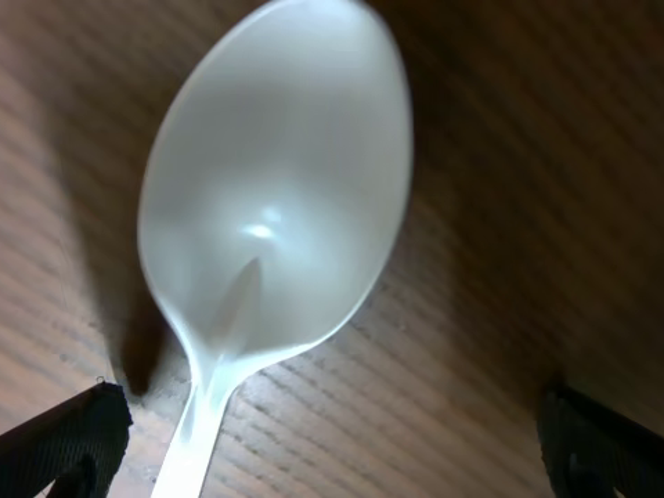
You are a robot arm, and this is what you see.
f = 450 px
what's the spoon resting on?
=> The spoon is on a brown wood-grain surface.
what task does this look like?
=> The gripper seems to be over a spoon, perhaps to pick it up or just after putting it down, but one frame doesn't settle which.
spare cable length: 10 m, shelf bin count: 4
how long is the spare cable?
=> 10 m
Checking: how far is the point at column 103, row 205 from my camera right now? Reply in plain English.
=> In camera coordinates, the point at column 103, row 205 has a depth of 7.8 cm.
I'd like the distance from the camera to the loose white spoon at column 277, row 208. Reply in plain English.
=> The depth at the loose white spoon at column 277, row 208 is 7.1 cm.
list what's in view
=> A white spoon, a brown wood-grain surface and two black gripper fingers.
